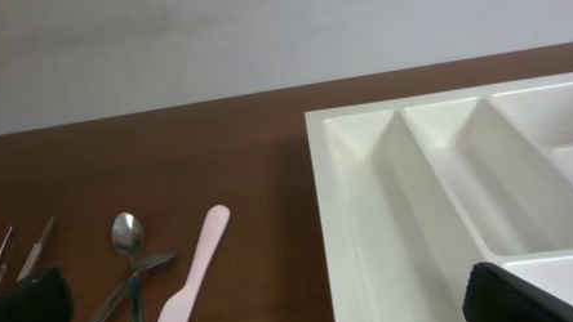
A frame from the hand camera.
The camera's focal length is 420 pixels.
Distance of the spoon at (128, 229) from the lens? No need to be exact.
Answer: 37 centimetres
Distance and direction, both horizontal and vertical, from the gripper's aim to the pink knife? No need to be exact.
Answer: 7 centimetres left, then 18 centimetres down
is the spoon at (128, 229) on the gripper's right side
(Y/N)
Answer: N
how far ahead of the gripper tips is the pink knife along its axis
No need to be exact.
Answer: 14 centimetres
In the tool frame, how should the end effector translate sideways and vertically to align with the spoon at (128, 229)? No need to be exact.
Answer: 13 centimetres left, then 16 centimetres down
